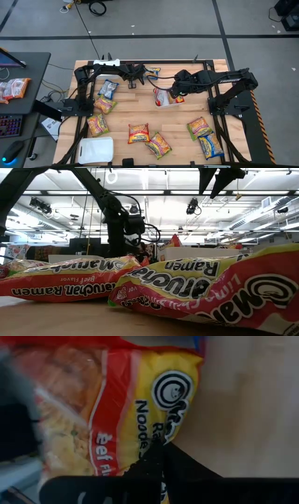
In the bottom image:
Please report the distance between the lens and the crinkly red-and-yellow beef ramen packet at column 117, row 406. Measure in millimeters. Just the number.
97

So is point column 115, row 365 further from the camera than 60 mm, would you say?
yes

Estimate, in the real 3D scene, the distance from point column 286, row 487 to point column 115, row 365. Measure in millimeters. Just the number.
90

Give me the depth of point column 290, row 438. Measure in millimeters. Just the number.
88

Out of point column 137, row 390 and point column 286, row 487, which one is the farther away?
point column 137, row 390

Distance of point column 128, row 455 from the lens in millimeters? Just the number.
108

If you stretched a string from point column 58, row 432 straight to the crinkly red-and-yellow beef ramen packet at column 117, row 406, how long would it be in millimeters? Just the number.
54

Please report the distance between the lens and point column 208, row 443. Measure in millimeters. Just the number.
109

